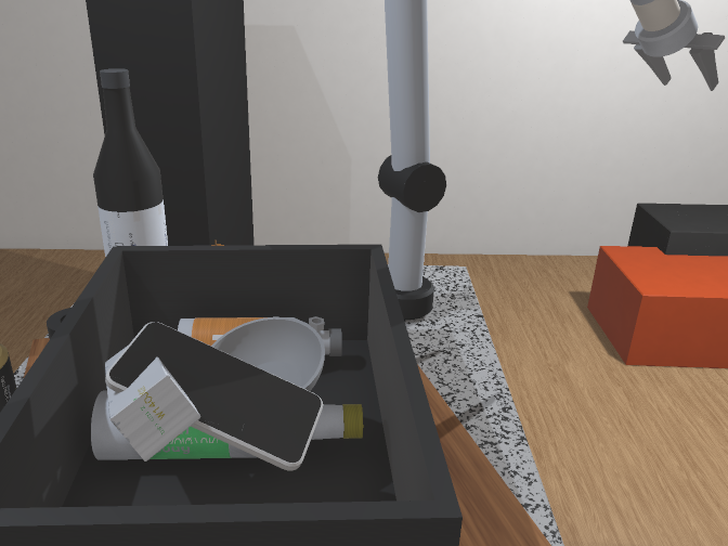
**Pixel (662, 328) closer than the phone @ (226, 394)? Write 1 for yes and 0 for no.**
0

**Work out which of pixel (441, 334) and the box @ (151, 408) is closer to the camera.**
box @ (151, 408)

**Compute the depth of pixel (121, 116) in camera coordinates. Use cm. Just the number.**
69.7

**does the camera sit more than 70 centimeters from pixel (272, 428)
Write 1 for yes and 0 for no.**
0

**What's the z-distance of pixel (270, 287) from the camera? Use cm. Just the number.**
72.3

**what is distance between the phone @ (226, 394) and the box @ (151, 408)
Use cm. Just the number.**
7.0

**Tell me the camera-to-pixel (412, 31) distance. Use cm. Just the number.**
67.5

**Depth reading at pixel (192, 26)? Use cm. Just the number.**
155.5

